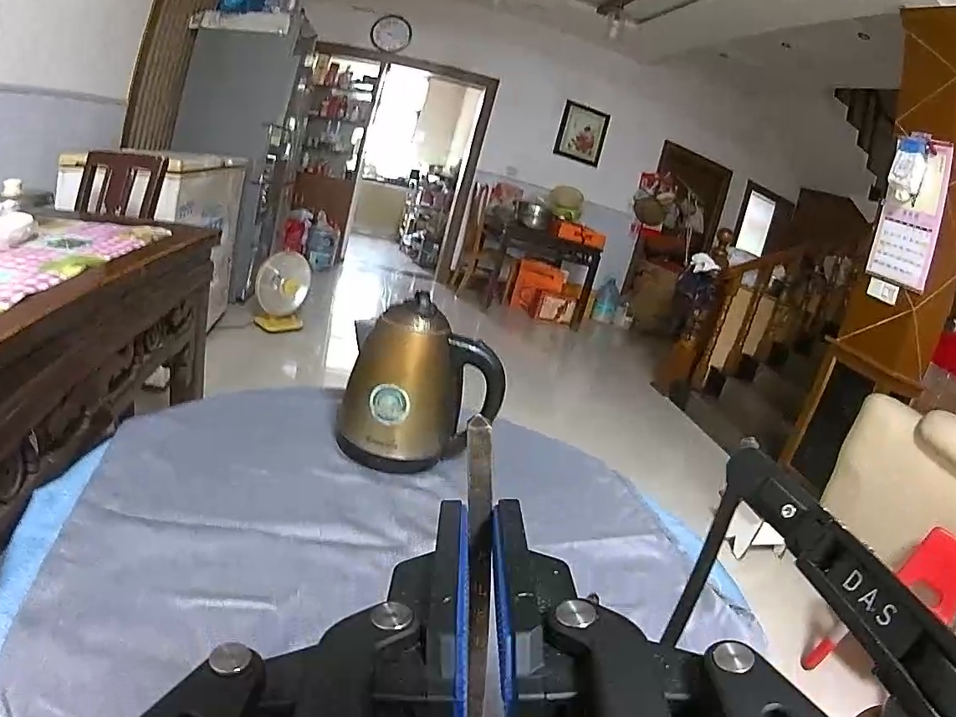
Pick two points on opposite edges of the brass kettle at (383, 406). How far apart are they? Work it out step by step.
Actual span ~ 22.6 cm
Edge pixels: (339, 447), (462, 337)
Span in pixels = sqrt((462 - 339)**2 + (447 - 337)**2) = 165 px
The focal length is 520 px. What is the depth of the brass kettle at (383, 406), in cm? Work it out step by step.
Distance = focal length * actual span / span in pixels = 520 * 22.6 / 165 = 71.2 cm
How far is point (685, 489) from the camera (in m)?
2.180
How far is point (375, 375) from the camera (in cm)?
65.1
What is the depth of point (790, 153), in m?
4.764
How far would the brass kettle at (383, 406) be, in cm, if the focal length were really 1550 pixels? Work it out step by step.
Distance = focal length * actual span / span in pixels = 1550 * 22.6 / 165 = 212.3 cm
